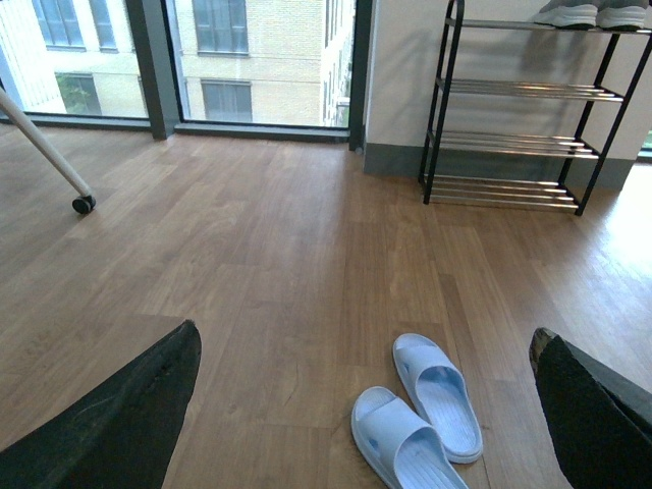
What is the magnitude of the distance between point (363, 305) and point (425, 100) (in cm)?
79.7

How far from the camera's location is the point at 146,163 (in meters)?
1.531

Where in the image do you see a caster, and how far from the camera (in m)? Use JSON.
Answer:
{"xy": [82, 204], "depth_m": 1.192}

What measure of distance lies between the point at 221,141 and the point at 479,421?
1528mm

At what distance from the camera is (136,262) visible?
0.981m

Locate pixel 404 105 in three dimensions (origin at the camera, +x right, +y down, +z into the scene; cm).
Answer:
(26.1, -47.6, 133.4)

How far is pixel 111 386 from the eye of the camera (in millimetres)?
74

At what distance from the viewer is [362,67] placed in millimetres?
1563

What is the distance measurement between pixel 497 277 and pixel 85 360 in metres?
0.874

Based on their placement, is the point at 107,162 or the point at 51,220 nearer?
the point at 51,220

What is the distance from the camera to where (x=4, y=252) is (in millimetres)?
1009

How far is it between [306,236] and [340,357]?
1.409ft

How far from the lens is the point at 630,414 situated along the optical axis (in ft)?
0.232

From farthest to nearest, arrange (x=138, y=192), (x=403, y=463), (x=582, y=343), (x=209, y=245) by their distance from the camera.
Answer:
(x=138, y=192)
(x=209, y=245)
(x=582, y=343)
(x=403, y=463)

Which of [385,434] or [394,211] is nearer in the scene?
[385,434]

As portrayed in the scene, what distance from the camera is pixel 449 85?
1.171 meters

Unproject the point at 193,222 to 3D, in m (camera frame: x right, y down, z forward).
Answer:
(-0.377, -0.078, 1.153)

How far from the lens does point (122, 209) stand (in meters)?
1.212

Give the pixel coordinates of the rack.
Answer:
(524, 112)
